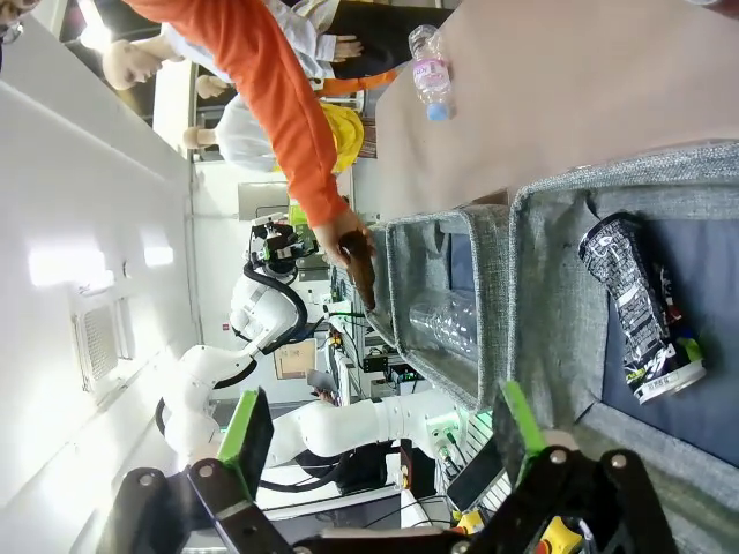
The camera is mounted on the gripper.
As the crow flies, the grey basket at 544,290 to the can at 642,313 is 0.12 m.
Along the camera's viewing axis, the can at 642,313 is 0.23 m out.
The z-distance from the camera to point 147,200 is 3.69 m.
The camera sees the grey basket at 544,290 at a depth of 0.35 m.
